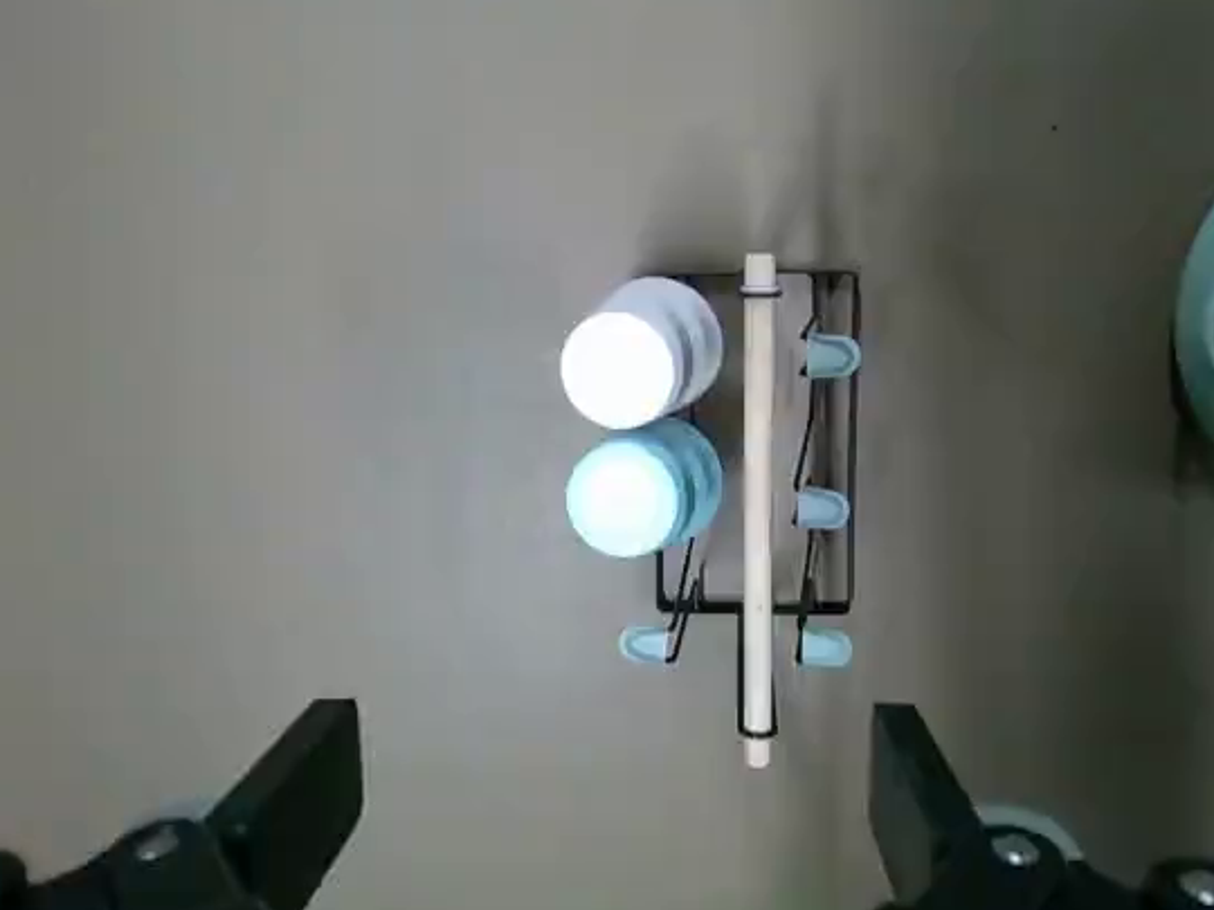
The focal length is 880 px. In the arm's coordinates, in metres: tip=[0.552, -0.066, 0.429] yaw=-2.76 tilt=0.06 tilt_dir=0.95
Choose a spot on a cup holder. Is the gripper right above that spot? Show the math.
Cup holder: pixel (760, 513)
Spot straight below the gripper: (690, 430)
Error right in the image ≈ 0.035 m
Error up in the image ≈ -0.028 m
Image right, in the arm's axes = (cos(yaw), sin(yaw)) = (cos(-2.76), sin(-2.76)) = (-0.928, -0.372)
Image up, in the arm's axes = (-sin(yaw), cos(yaw)) = (0.372, -0.928)
Move = error right × image right + error up × image up = 0.035 × (-0.928, -0.372) + (-0.028) × (0.372, -0.928) = (-0.043, 0.013) m
Target = tip + move = (0.552, -0.066) + (-0.043, 0.013) = (0.509, -0.053) m
Distance to move = √((-0.043)² + 0.013²) = 0.045 m
Lined up (within 0.02 m)? 0.045 ≥ 0.02, so no
